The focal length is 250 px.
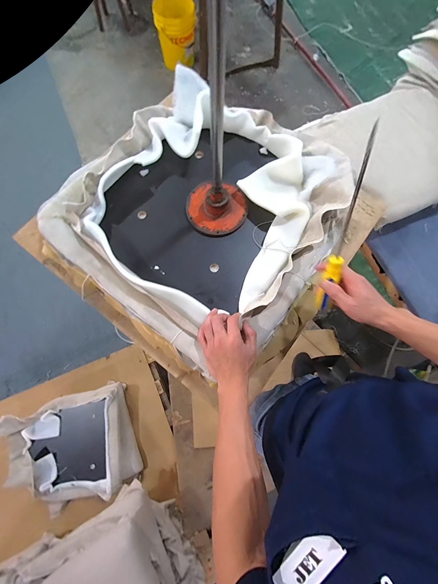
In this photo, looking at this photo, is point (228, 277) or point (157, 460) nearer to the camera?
point (228, 277)

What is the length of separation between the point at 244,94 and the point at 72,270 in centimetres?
252.4

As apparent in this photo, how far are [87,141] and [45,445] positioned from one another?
2209 mm

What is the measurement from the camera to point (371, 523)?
0.17 m

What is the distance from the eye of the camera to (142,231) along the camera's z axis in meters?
0.59

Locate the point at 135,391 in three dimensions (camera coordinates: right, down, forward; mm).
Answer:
(-471, 567, 1408)

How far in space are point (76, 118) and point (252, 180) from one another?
227.0 centimetres

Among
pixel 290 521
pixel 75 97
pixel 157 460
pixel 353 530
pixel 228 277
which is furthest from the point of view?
pixel 75 97

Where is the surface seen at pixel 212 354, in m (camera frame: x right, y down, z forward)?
(-0.012, 0.115, 0.459)

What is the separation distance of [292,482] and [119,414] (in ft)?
4.38

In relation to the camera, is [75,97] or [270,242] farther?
[75,97]

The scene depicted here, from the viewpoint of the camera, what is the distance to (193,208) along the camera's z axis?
594 mm

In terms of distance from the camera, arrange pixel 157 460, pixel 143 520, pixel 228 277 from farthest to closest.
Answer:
pixel 157 460, pixel 143 520, pixel 228 277

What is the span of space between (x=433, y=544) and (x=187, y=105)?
2.563 ft

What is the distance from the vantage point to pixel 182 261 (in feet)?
1.88

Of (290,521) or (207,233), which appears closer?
(290,521)

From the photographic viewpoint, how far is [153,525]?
1.02 meters

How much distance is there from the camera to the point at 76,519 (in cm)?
125.3

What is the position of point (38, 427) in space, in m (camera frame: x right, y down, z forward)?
(-0.893, 0.669, 1.226)

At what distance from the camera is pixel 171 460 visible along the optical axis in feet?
4.35

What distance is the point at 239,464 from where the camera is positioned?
1.170 ft

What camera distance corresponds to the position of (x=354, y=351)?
1.65 metres

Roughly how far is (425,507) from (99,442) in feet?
4.73
